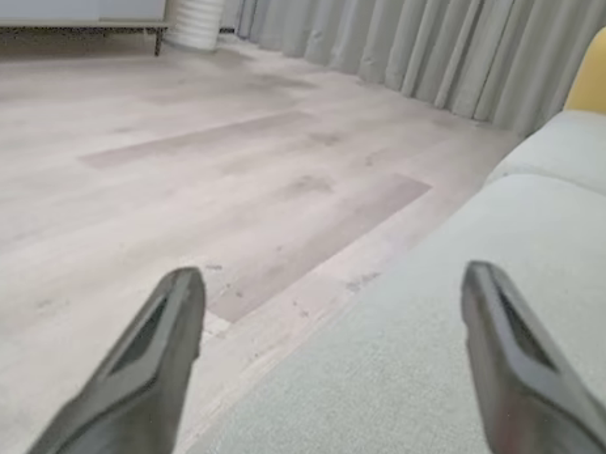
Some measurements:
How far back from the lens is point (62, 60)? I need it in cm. Looks like 250 cm.
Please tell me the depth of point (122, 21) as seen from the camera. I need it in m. 2.66 m or so.
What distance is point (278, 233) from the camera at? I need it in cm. 157 cm or so.
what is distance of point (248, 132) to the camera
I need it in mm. Estimated at 2251 mm.
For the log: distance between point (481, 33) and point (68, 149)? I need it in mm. Around 2320 mm.
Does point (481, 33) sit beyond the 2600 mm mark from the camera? yes
